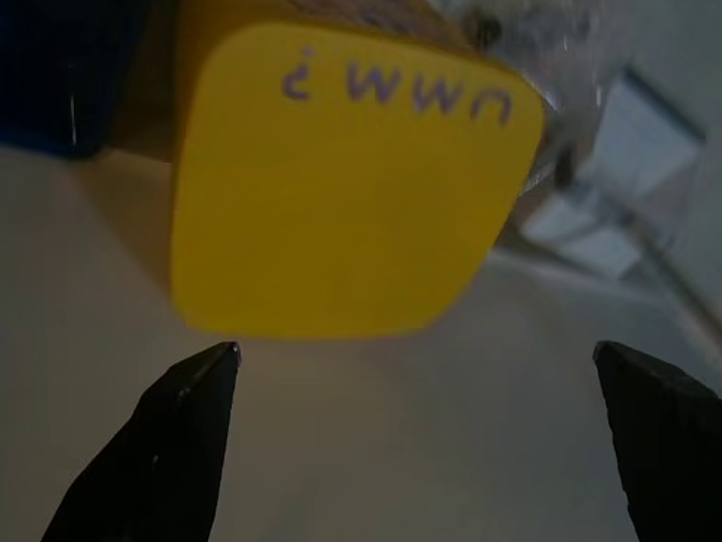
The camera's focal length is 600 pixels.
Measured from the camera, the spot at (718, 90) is 81.7 cm away.
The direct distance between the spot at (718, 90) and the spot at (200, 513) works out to 93.6 cm.
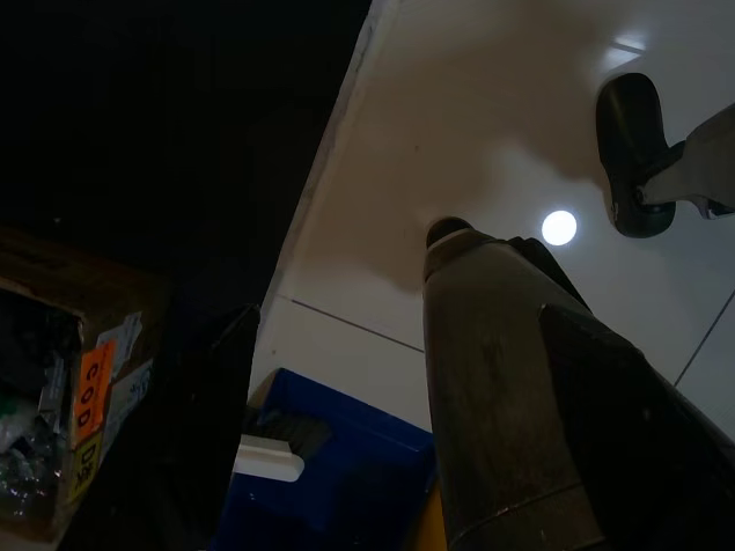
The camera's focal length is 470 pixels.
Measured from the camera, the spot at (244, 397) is 10.1 cm away.
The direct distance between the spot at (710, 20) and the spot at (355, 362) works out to 59.7 cm.
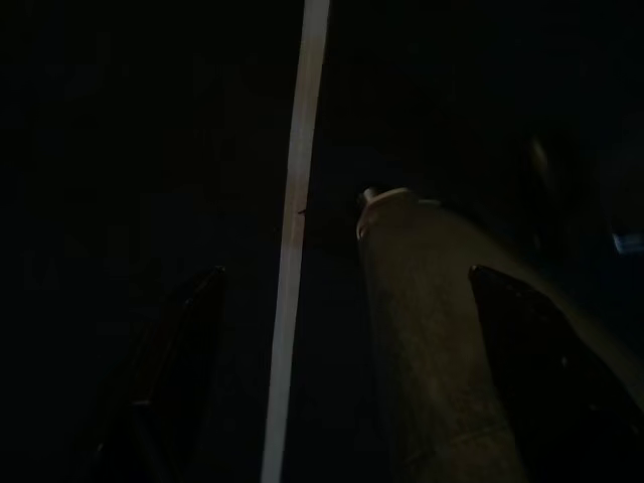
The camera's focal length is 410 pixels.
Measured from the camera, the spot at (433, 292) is 13.3 cm away.
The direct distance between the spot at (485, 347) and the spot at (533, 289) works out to 1.9 cm.
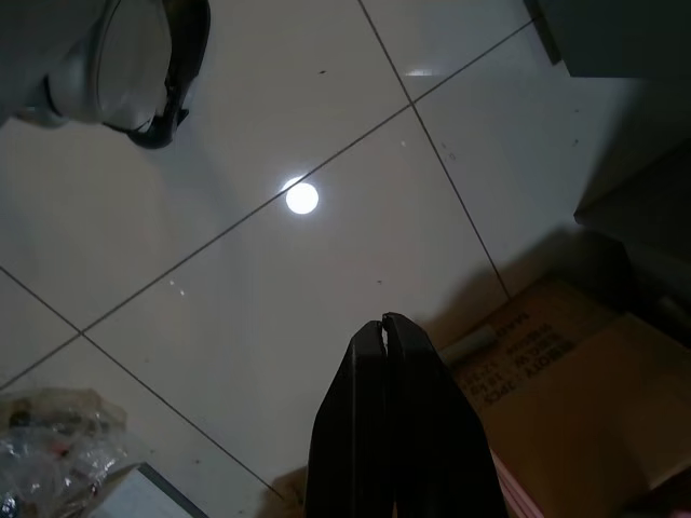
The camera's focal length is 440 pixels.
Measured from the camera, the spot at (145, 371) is 65.9 cm away.
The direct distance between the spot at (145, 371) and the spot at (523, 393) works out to 54.6 cm.
